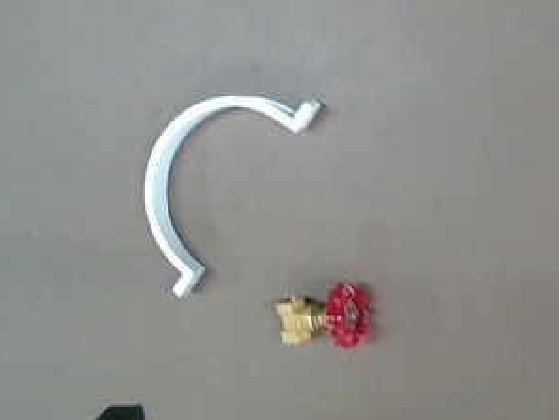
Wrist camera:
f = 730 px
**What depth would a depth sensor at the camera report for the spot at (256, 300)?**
64.2 cm

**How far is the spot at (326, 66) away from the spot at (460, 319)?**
23.4 cm

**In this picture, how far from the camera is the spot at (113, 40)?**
65.8 cm

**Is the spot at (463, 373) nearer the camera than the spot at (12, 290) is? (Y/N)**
Y

